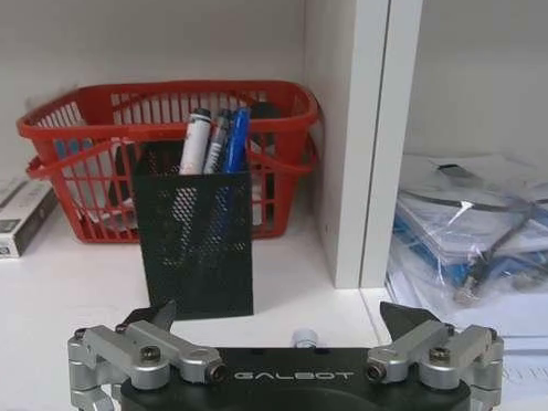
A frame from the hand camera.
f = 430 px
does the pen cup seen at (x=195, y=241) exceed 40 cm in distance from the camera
no
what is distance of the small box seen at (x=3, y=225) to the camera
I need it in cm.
37.7 cm
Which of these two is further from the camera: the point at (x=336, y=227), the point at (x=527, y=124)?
the point at (x=527, y=124)
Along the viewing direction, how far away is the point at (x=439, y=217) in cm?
33.5 cm
